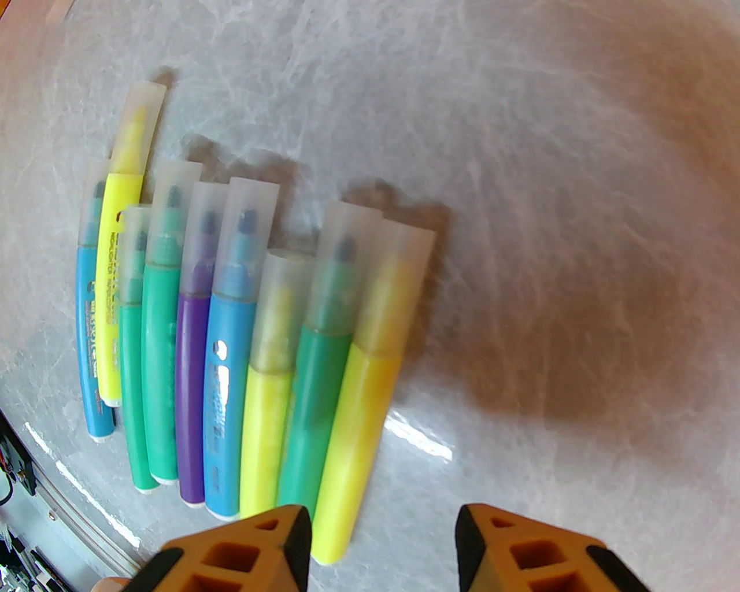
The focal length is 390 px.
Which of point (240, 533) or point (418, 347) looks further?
point (418, 347)

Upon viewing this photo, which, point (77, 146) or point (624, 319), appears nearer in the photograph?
point (624, 319)

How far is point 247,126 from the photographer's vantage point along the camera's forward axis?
0.109 metres

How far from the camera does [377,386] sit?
10.9cm

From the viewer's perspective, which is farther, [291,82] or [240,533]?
[291,82]

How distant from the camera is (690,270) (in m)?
0.091

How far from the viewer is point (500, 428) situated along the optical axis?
0.117 meters

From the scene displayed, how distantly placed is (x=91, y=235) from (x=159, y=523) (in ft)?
0.521

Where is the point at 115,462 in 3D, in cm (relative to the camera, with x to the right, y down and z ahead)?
(-14.2, 8.0, 16.6)

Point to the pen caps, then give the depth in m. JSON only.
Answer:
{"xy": [252, 203], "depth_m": 0.105}

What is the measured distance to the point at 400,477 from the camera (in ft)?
0.423

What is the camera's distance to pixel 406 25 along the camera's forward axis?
9.1 centimetres

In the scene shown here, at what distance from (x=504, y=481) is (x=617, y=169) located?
10.9 centimetres

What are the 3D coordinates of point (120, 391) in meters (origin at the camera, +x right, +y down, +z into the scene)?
(-0.104, 0.030, 0.132)

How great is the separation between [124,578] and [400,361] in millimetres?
280

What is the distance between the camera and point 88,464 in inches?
6.91

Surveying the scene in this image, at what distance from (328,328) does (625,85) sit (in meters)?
0.120

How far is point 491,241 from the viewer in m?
0.104
